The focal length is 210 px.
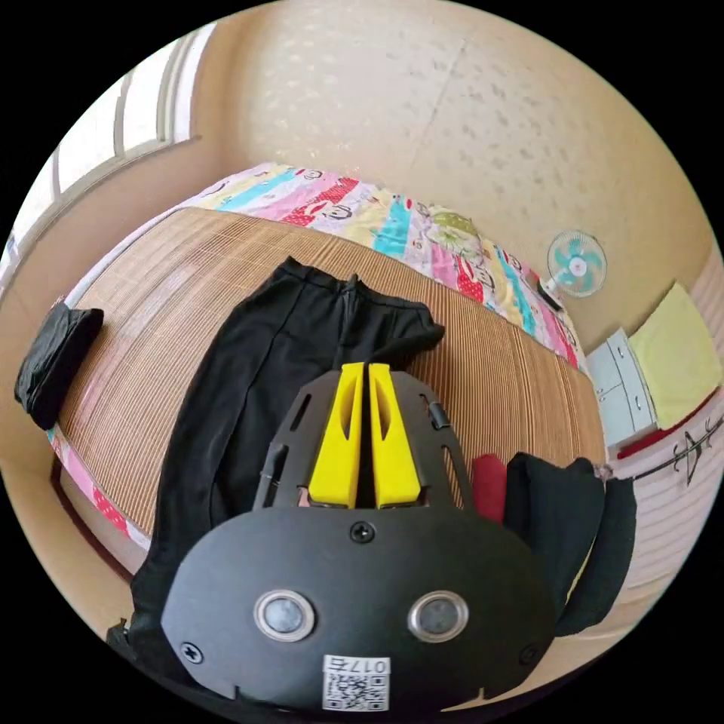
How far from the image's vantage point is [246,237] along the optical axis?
0.528 m

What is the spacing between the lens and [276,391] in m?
0.322

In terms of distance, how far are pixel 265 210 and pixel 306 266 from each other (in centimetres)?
46.9

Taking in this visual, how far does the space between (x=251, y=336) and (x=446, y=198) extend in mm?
1336

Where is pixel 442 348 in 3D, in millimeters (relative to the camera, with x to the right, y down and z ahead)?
(196, -54, 502)

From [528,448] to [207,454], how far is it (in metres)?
0.700

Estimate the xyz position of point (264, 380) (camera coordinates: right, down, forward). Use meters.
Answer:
(-0.164, 0.018, 0.328)

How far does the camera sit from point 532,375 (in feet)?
1.877

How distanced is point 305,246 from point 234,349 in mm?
402

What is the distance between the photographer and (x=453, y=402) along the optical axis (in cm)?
43.5

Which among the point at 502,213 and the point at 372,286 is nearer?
the point at 372,286

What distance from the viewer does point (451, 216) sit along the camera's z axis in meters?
0.894

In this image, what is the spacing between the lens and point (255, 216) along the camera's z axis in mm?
595

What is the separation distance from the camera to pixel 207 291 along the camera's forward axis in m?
0.407

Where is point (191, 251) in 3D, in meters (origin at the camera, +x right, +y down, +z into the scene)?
(-0.522, -0.358, 0.454)

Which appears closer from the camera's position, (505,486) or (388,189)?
(505,486)

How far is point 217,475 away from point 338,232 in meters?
0.752

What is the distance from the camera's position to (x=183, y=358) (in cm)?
32.4

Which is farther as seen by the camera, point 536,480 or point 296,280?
point 296,280

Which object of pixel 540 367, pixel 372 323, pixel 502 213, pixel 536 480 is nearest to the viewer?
pixel 536 480

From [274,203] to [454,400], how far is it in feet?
3.204

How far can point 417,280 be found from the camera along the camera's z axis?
0.616 m

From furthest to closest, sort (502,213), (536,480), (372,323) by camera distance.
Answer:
(502,213), (372,323), (536,480)
